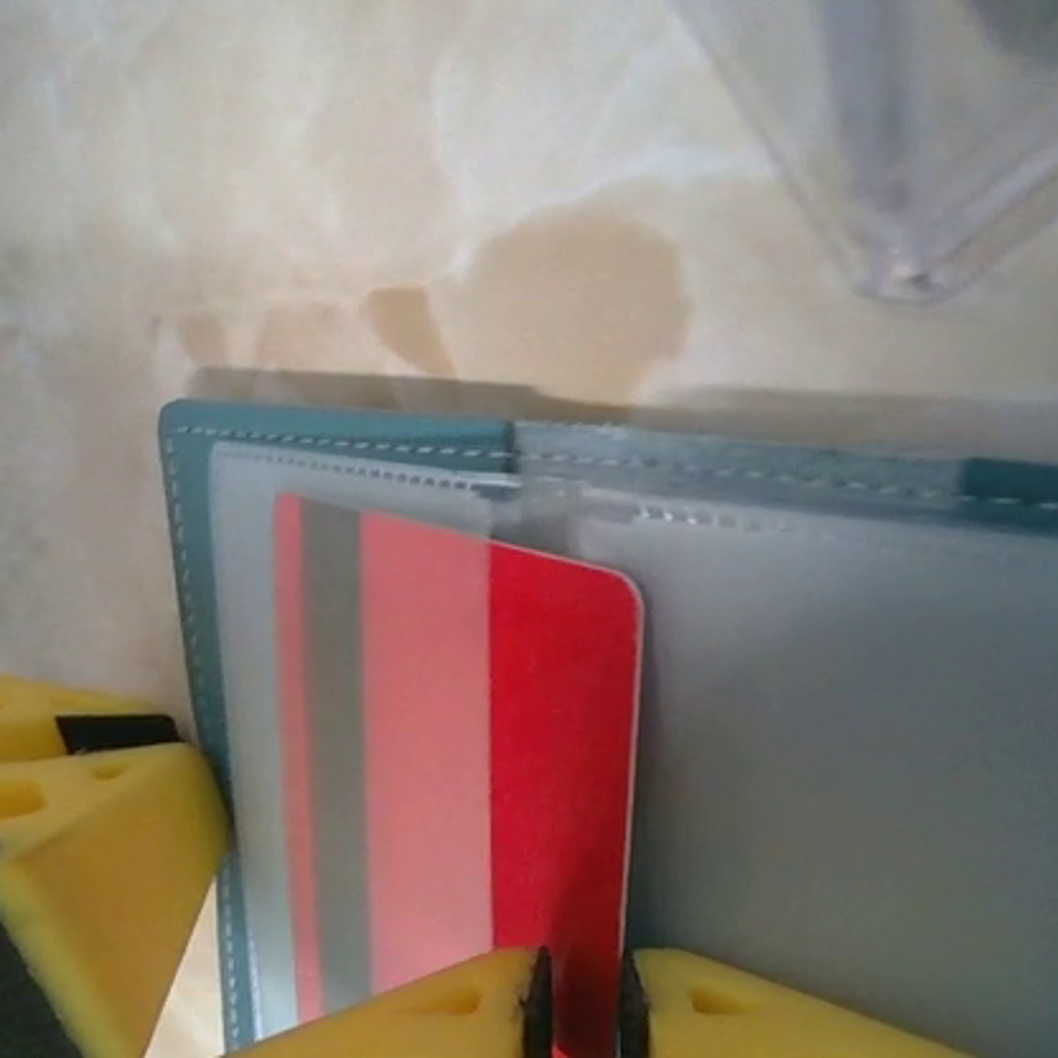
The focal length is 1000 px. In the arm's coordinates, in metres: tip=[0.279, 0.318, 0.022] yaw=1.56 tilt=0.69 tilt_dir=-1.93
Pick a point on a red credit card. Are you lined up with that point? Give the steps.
Red credit card: pixel (545, 766)
Where the gripper would land, going straight down: (607, 985)
Gap right in the picture ≈ -0.009 m
Gap up in the picture ≈ 0.020 m
Picture right, in the arm's axes = (cos(yaw), sin(yaw)) = (cos(1.56), sin(1.56)) = (0.011, 1.000)
Picture up, in the arm's axes = (-sin(yaw), cos(yaw)) = (-1.000, 0.011)
Move = gap right × picture right + gap up × picture up = -0.009 × (0.011, 1.000) + 0.020 × (-1.000, 0.011) = (-0.020, -0.009) m
Goal = tip + move = (0.279, 0.318) + (-0.020, -0.009) = (0.259, 0.309) m
Length of the move = √((-0.020)² + (-0.009)²) = 0.022 m
Lined up (within 0.02 m)? 0.022 ≥ 0.02, so no
